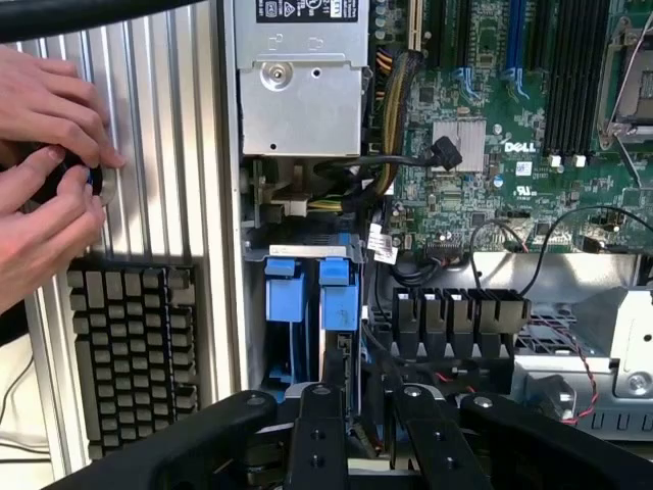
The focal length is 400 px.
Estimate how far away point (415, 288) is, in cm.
33.6
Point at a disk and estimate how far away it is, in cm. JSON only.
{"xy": [339, 294], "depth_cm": 23.7}
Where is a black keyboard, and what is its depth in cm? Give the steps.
Position in the image: (134, 357)
Endpoints: (77, 360), (194, 349)
Apparent size = √((194 − 77)² + (360 − 349)²) = 118 px
Physical size ≈ 12.1 cm
Distance = focal length × physical size / apparent size = 400 × 12.1 / 118 = 41.0 cm
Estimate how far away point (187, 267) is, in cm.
38.6
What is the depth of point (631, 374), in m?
0.300
